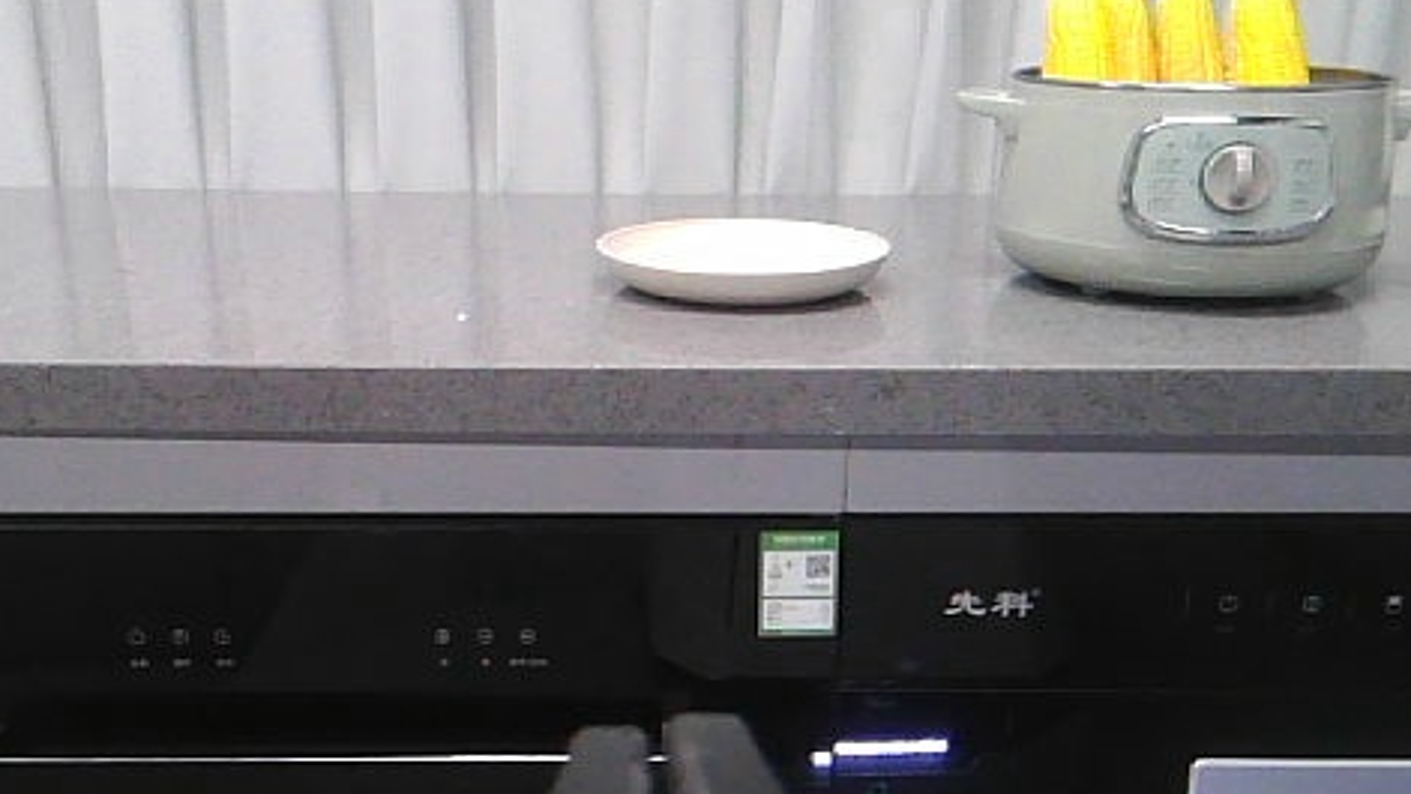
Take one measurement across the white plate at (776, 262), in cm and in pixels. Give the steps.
Real size ≈ 17.2 cm
Edges: (609, 262), (882, 262)
Apparent size = 882 − 609 = 273 px
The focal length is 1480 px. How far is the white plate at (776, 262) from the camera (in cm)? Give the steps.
Depth = focal length × real size ÷ apparent size = 1480 × 17.2 ÷ 273 = 93.2 cm
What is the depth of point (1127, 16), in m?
1.03
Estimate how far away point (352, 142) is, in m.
1.40
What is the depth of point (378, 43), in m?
1.36
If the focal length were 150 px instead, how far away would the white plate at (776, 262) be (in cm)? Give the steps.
Depth = focal length × real size ÷ apparent size = 150 × 17.2 ÷ 273 = 9.5 cm
